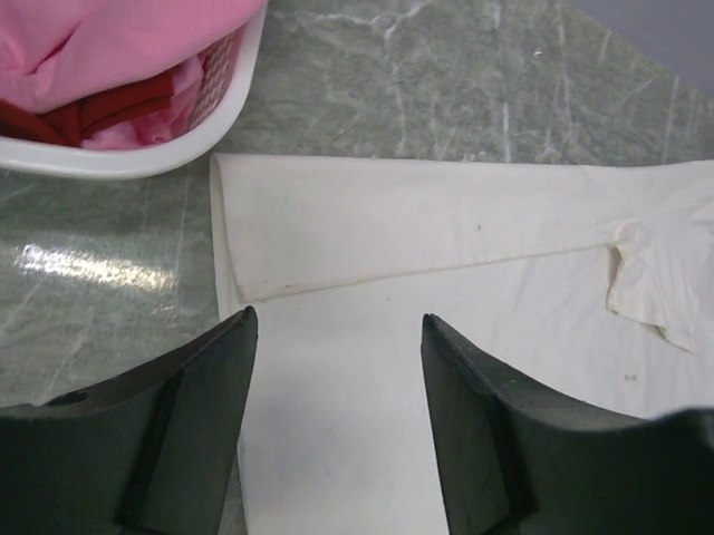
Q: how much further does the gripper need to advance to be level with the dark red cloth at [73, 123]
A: 9.3 centimeters ahead.
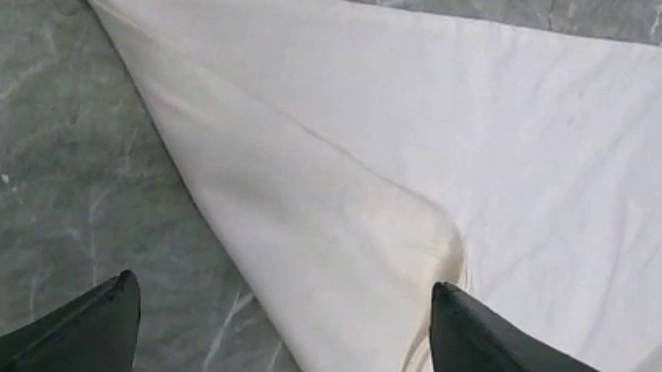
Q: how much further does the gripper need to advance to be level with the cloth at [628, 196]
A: 18.0 centimeters ahead.
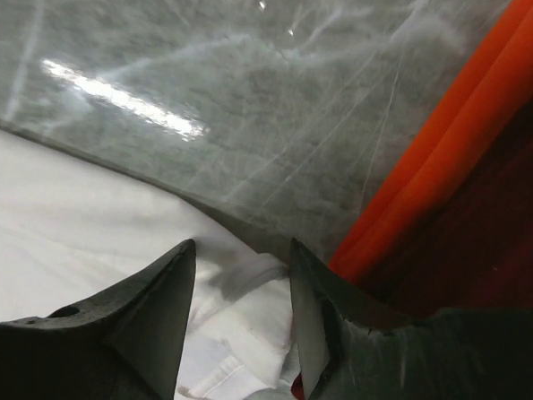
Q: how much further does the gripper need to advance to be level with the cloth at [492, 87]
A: 0.9 centimeters ahead.
